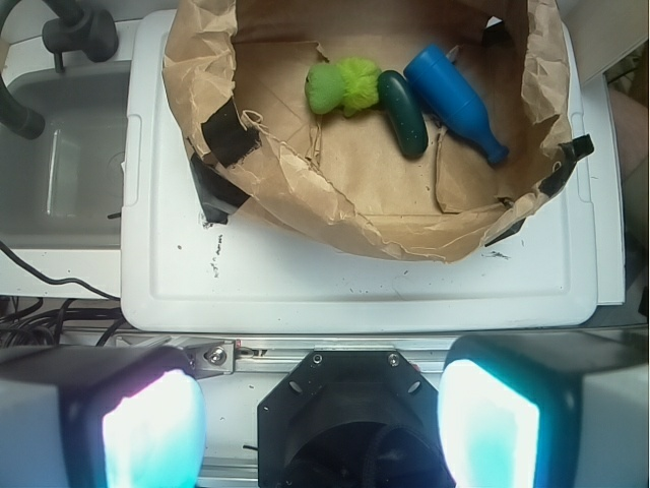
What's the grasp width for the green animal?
3.7 centimetres.
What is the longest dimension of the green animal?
5.7 centimetres.
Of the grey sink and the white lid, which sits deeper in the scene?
The grey sink.
